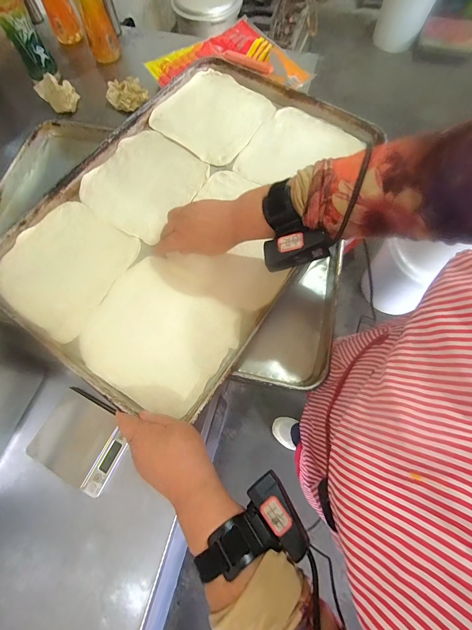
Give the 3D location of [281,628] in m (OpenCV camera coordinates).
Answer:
(0.034, 0.236, 0.242)

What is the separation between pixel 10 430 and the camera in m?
0.46

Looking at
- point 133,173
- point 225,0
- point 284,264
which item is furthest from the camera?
point 225,0

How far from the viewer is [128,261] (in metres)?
0.46

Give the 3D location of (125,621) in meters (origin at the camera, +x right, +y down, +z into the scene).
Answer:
(-0.137, 0.377, 0.389)

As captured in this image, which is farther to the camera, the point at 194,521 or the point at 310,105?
the point at 310,105

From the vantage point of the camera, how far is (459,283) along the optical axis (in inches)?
8.65

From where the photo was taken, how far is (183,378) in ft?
1.33

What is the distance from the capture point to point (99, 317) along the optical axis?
1.391 feet

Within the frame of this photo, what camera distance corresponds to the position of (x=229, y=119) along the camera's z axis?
0.55m

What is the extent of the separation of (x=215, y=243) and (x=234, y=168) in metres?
0.22

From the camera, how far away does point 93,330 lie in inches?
16.46

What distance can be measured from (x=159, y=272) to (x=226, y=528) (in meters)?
0.32

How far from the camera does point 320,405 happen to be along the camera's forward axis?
0.43 m

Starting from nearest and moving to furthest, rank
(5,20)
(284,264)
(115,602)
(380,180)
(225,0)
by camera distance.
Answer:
(380,180)
(284,264)
(115,602)
(5,20)
(225,0)

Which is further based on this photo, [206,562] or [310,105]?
[310,105]

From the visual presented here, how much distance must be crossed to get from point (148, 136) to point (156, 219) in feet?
0.60

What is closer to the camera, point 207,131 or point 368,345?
point 368,345

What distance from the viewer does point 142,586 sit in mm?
400

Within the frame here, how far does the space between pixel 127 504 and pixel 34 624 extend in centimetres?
15.5

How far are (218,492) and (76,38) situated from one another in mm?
1077

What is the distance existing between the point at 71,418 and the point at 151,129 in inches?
20.03

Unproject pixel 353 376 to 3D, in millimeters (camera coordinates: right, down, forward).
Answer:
(141, 73, 377)
